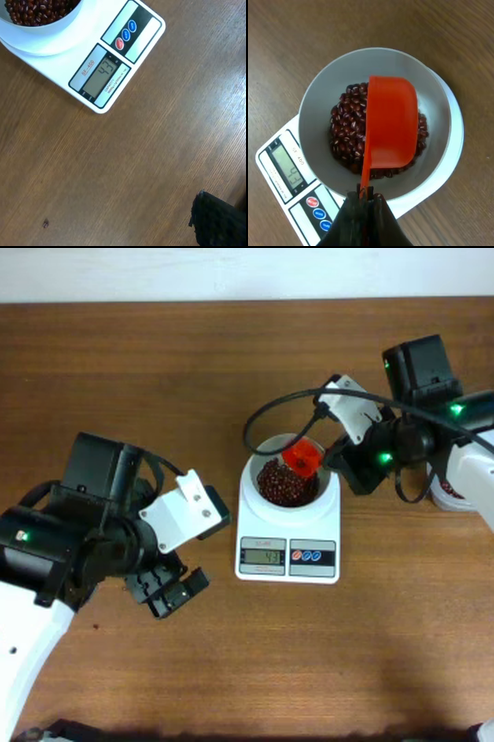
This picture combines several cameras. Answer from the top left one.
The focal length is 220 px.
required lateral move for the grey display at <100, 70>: Right
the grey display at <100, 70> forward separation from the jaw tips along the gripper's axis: 22.0 centimetres
